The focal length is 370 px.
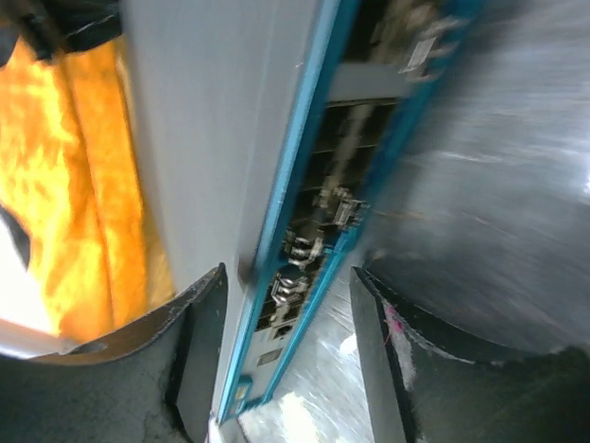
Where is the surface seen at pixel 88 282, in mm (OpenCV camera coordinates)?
(-237, 70, 419)

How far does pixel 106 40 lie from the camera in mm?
326

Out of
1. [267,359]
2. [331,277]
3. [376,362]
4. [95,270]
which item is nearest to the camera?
[376,362]

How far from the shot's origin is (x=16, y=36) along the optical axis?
0.914ft

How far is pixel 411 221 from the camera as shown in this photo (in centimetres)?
12.2

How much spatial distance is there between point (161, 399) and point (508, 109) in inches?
3.99

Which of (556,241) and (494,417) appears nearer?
(494,417)

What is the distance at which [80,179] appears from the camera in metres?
0.393

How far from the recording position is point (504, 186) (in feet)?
0.301

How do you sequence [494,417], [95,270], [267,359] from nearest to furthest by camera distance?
1. [494,417]
2. [267,359]
3. [95,270]

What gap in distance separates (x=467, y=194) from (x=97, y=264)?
420 millimetres

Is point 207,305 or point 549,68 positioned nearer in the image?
point 549,68

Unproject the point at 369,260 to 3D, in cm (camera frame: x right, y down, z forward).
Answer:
(2.9, 1.6, 14.7)

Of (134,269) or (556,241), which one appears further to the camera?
(134,269)

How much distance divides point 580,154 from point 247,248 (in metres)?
0.114

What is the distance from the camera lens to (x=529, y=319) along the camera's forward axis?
93 millimetres

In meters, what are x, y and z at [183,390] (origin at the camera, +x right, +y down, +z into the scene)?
(-0.027, 0.041, 0.089)

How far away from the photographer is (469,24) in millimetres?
91

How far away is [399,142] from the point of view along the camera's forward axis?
0.114 metres

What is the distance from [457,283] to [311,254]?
0.052m

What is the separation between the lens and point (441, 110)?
10.4 centimetres

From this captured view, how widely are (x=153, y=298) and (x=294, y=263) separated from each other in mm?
388

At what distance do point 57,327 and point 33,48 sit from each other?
0.302 metres
